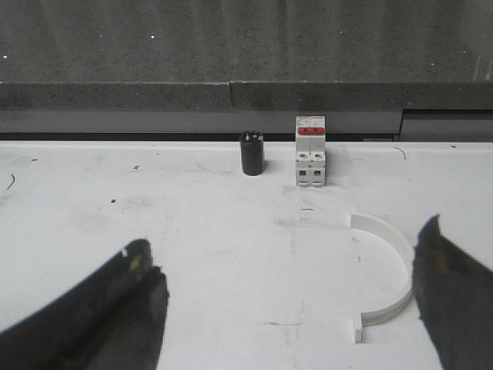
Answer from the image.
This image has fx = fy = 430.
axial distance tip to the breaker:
39cm.
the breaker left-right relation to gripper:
Right.
